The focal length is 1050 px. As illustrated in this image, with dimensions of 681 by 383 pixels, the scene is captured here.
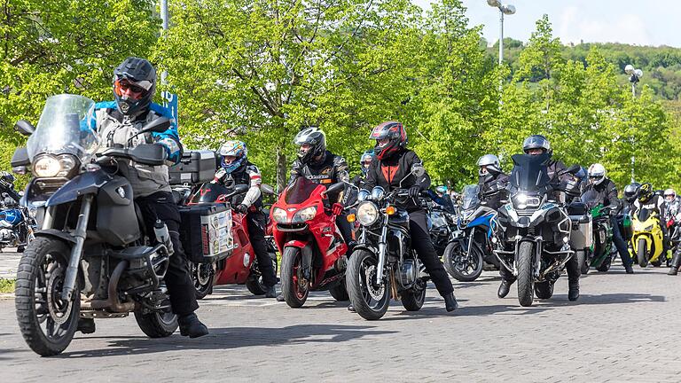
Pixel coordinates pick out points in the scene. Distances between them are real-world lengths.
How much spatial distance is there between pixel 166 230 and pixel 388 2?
2222cm

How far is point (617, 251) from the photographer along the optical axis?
22438mm

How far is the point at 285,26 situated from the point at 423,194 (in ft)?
57.8

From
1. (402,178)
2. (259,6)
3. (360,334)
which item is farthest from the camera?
(259,6)

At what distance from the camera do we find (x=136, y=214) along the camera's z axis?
25.5 feet

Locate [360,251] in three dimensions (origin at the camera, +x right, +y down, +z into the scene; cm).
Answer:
(20, 60, 1053)

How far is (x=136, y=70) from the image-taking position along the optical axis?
7.83 meters

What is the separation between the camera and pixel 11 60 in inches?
1045

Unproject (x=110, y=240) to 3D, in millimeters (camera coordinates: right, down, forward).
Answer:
(-1626, 348, 7406)

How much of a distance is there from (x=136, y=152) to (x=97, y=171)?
30 centimetres

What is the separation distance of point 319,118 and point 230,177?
1453 centimetres

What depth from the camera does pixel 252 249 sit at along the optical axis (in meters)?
13.4

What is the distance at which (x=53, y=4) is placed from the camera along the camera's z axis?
1022 inches

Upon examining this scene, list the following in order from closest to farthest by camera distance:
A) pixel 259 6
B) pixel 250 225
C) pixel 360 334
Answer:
pixel 360 334
pixel 250 225
pixel 259 6

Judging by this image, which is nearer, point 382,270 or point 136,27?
point 382,270

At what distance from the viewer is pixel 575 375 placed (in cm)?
688

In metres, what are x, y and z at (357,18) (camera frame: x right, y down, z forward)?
(0.48, -4.79, 28.95)

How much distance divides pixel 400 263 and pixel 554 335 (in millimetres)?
2133

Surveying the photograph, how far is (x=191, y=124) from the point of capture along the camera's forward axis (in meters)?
28.1

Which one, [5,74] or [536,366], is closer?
[536,366]

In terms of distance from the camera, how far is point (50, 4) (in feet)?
85.1

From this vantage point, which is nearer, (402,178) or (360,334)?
(360,334)

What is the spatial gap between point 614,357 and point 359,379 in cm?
233
